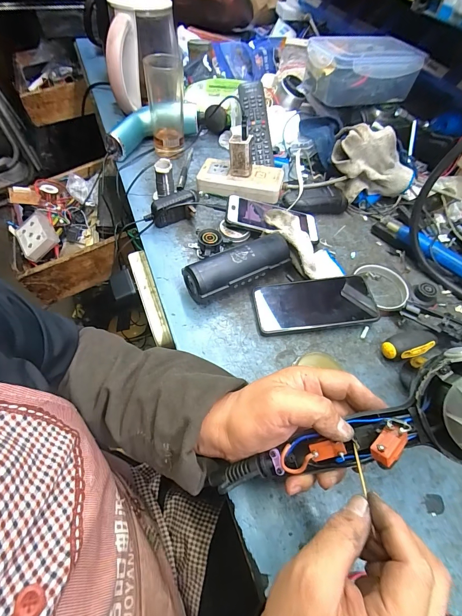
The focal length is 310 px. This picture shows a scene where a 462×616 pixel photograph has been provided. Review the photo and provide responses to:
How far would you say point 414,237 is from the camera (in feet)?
1.594

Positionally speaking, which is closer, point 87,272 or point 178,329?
point 178,329

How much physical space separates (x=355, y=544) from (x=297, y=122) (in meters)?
0.675

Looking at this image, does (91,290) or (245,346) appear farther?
(91,290)

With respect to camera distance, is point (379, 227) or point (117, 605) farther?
point (379, 227)

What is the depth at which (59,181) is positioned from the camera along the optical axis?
79.0 centimetres

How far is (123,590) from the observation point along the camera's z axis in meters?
0.249

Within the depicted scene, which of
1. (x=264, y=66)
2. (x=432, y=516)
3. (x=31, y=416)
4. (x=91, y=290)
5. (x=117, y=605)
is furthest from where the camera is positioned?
(x=91, y=290)

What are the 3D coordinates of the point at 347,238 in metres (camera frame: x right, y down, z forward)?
(0.203, -0.121, 0.534)

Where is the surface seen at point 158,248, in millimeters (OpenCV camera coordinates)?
(-114, -95, 486)

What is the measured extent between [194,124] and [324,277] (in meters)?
0.449

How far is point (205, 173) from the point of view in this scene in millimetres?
556

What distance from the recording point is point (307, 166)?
2.091 feet

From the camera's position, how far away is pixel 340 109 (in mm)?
616

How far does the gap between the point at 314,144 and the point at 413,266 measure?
0.966 feet

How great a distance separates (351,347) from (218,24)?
101.5cm

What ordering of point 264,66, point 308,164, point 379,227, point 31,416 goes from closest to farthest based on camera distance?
point 31,416, point 379,227, point 308,164, point 264,66

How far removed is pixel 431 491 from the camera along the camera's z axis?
317mm

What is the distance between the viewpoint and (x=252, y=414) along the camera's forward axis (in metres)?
0.245

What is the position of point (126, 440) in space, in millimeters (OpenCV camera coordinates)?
(-102, 129, 298)

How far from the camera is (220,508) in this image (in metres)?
0.401

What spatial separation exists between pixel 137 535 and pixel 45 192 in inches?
30.36

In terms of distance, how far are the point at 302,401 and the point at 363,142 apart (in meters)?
0.474
